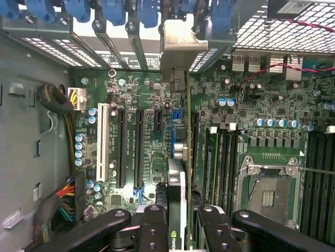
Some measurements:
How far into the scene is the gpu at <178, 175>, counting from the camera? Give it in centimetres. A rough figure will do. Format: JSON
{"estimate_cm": 14}
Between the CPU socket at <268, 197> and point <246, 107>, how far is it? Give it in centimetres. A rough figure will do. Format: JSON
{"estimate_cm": 11}
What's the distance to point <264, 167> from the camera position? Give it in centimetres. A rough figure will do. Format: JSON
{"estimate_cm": 24}
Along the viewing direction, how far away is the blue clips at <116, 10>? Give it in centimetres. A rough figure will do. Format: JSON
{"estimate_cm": 11}
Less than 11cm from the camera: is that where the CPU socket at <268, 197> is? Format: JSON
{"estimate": false}
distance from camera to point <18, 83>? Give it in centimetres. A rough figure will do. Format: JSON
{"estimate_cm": 15}
